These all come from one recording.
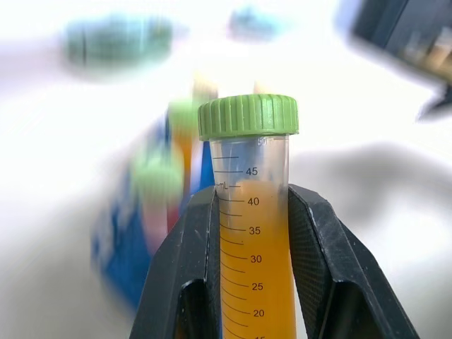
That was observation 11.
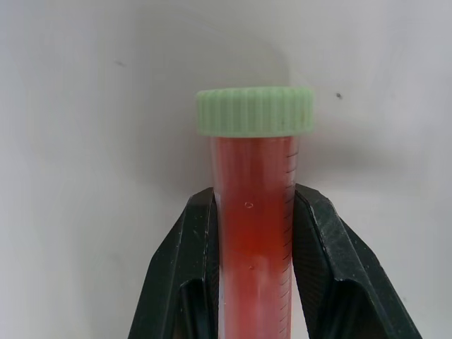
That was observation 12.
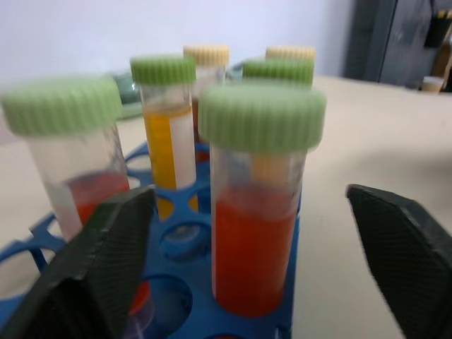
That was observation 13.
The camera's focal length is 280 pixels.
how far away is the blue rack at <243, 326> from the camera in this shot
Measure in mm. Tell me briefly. 94 millimeters, roughly.
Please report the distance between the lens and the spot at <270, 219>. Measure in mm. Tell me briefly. 82 millimeters.
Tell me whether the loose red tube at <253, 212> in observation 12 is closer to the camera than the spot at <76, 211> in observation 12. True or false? true
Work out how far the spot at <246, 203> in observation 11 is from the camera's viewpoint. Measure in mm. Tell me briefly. Depth: 89 millimeters.
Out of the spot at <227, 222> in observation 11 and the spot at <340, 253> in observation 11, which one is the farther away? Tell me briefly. The spot at <227, 222> in observation 11 lies farther out.
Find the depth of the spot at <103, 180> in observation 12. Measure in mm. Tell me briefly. It's 104 millimeters away.
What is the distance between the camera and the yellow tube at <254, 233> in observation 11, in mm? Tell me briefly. Roughly 89 millimeters.
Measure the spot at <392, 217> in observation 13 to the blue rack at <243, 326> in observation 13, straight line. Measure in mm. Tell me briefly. That's roughly 59 millimeters.
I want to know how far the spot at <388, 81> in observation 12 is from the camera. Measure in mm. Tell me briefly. About 84 millimeters.
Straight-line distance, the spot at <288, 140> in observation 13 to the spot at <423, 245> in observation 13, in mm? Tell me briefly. approx 39 millimeters
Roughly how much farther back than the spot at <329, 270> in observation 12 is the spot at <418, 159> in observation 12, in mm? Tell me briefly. Something like 30 millimeters.
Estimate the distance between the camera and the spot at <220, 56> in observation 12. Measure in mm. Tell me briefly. Looks like 86 millimeters.
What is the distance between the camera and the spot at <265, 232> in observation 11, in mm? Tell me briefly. Close to 89 millimeters.
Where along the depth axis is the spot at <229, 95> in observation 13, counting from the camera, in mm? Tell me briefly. About 66 millimeters.
